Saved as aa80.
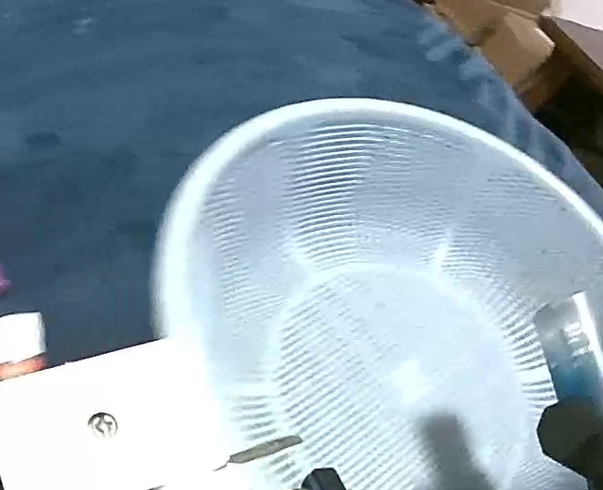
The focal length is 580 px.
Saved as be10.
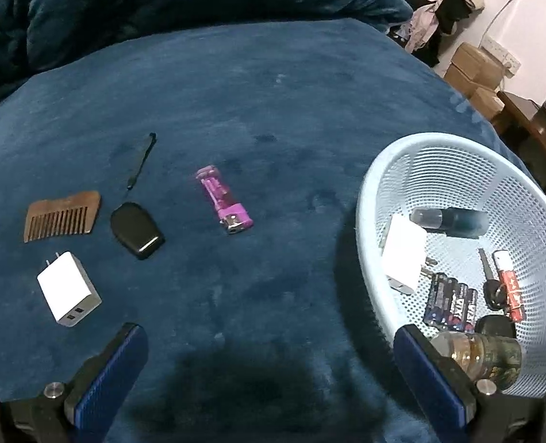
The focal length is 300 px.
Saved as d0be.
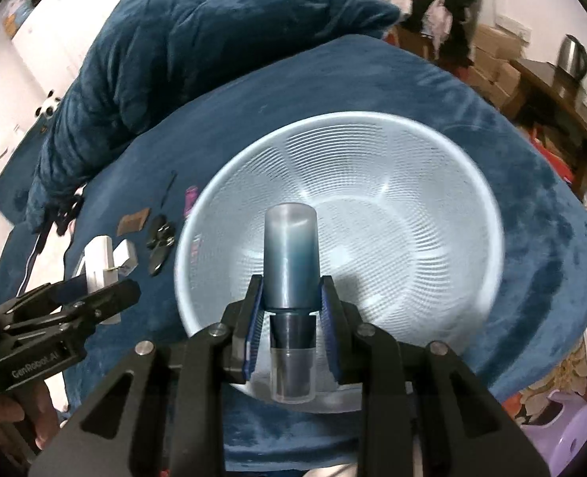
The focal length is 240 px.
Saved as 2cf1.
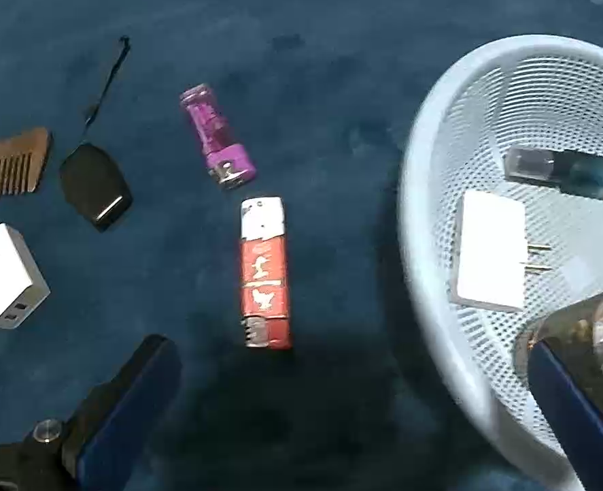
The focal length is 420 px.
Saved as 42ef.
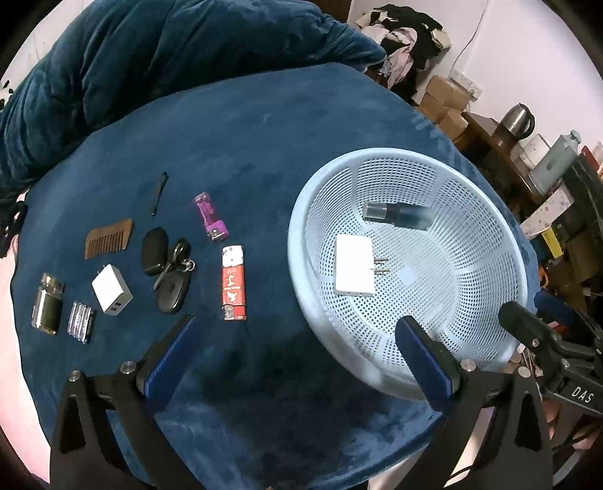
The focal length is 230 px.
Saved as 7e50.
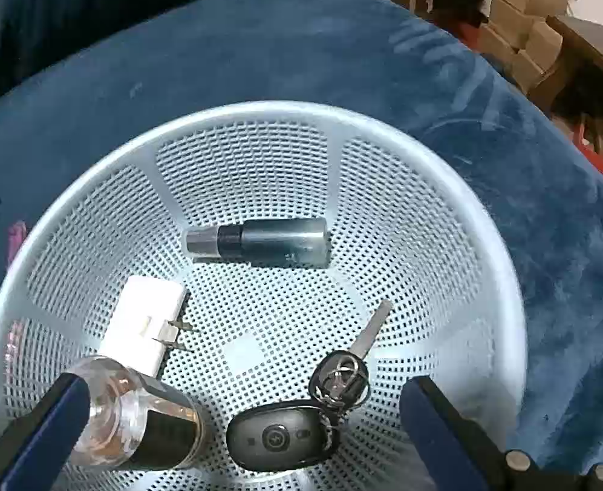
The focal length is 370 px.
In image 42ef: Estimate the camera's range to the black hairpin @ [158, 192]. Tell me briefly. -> Estimated at 11.5 in.
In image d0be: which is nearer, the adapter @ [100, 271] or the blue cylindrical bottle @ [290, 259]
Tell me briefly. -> Going with the blue cylindrical bottle.
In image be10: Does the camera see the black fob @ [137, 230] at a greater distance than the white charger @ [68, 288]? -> yes
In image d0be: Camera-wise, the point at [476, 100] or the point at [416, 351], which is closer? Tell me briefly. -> The point at [416, 351], by the look of it.
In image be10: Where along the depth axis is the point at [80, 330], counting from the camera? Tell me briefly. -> 7.5 in or so.
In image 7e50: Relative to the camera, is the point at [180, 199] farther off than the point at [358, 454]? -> yes
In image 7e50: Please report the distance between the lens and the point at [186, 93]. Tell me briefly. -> 14.9 in or so.
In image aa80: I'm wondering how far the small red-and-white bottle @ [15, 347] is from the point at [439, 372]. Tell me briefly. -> They're about 8.6 in apart.
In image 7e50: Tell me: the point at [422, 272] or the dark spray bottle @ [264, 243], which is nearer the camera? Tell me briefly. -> The point at [422, 272] is the nearer one.
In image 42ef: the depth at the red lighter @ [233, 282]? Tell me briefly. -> Somewhere near 9.0 in.
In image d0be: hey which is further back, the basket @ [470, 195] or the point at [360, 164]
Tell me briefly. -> Farther: the point at [360, 164]
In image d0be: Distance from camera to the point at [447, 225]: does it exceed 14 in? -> no
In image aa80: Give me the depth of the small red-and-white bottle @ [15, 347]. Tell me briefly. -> Approximately 9.3 in.
